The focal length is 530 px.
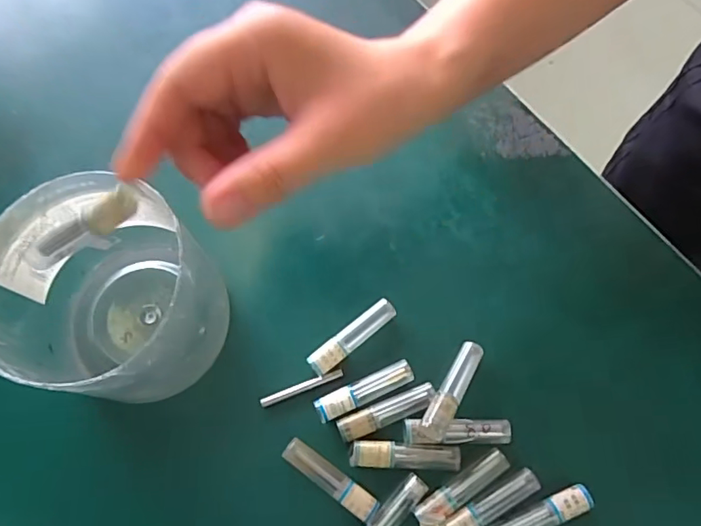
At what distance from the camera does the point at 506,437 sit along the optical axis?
0.285m

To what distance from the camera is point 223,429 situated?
35.5 cm

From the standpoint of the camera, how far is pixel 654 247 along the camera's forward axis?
0.325 m

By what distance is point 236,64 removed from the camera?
0.194 meters

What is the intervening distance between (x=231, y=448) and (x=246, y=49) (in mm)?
260

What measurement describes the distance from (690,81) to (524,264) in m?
0.265

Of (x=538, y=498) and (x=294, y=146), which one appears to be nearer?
(x=294, y=146)

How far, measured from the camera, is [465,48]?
0.220m

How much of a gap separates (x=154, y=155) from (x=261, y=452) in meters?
0.217

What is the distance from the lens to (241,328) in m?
0.311

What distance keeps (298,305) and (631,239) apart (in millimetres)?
207

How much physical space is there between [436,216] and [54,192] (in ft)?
0.693

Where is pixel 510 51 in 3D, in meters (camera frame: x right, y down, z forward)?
(0.071, -0.094, 0.242)

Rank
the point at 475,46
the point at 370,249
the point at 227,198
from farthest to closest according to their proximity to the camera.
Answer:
the point at 370,249, the point at 475,46, the point at 227,198

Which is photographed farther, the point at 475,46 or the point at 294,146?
the point at 475,46

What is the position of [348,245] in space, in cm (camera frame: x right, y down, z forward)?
(-0.2, -1.0, 32.6)

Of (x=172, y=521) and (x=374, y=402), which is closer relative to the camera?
(x=374, y=402)

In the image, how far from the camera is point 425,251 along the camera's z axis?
327mm

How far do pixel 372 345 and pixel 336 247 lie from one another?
6.4 centimetres

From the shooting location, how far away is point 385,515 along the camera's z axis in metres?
0.271

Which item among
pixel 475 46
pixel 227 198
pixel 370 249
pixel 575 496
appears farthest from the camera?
pixel 370 249

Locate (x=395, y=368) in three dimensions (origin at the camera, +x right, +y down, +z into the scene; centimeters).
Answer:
(2.5, 6.0, 29.6)

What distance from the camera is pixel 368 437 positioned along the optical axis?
28.5 centimetres
